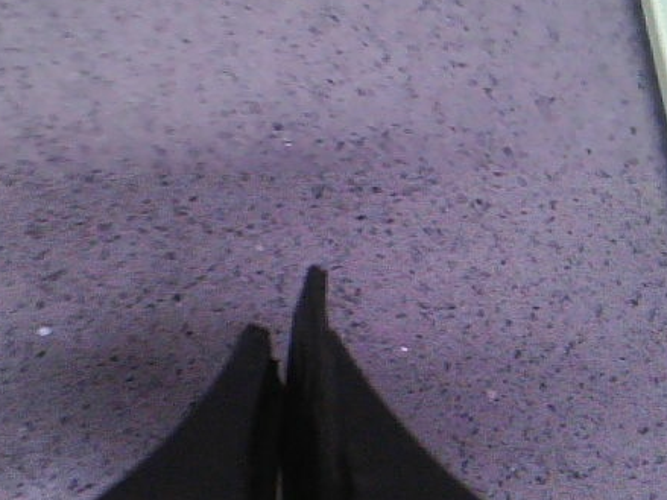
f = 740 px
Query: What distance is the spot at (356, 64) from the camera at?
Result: That's 10.3 inches.
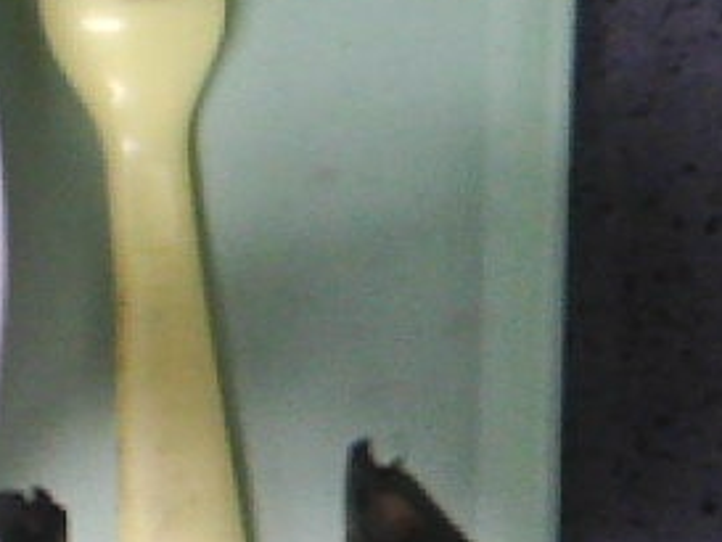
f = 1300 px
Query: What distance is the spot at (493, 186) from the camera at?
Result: That's 7.6 inches.
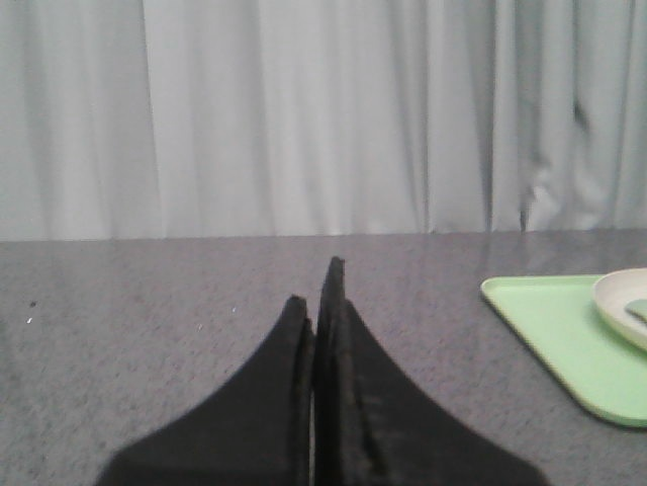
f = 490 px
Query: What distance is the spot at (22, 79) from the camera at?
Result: That's 29.6 inches.
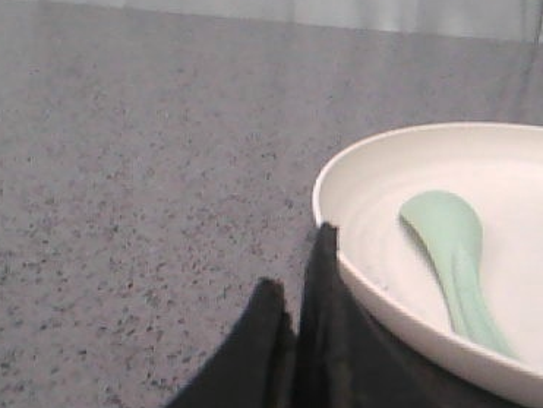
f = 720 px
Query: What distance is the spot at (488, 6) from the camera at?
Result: That's 29.3 inches.
